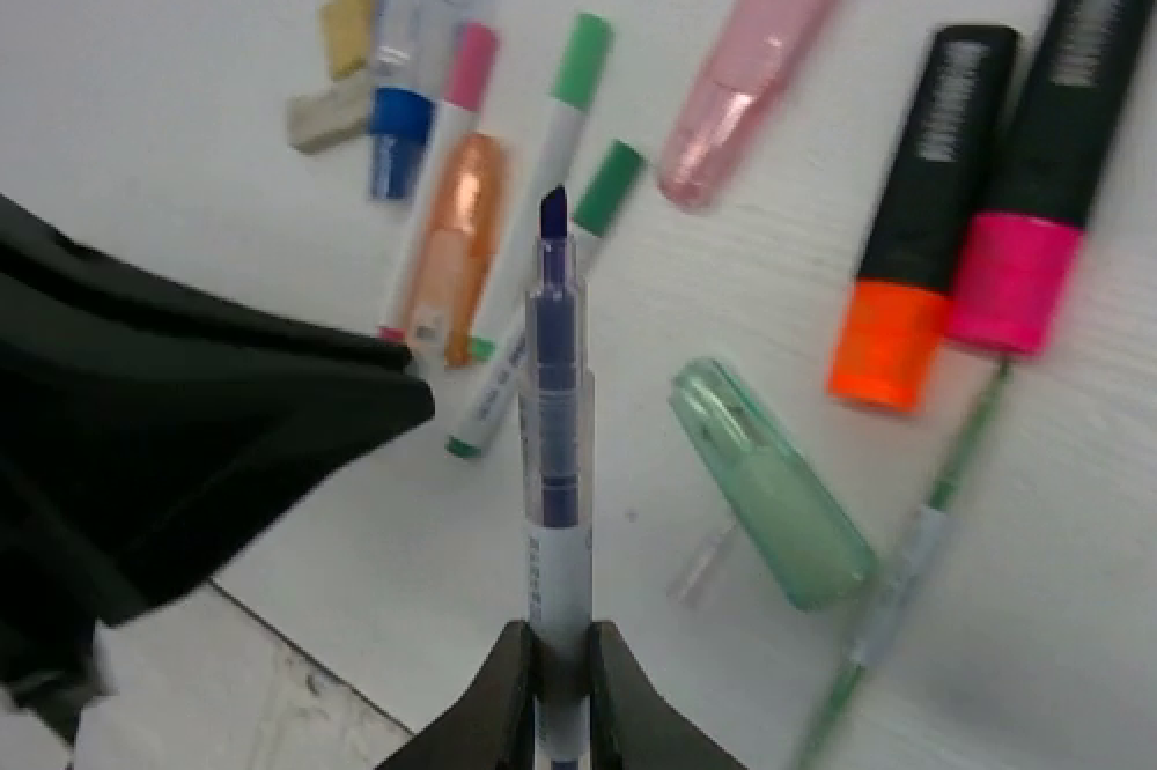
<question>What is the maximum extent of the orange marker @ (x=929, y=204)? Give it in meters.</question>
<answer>0.10</answer>
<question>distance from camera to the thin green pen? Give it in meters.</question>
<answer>0.26</answer>
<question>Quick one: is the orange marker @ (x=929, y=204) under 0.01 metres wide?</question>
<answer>nope</answer>
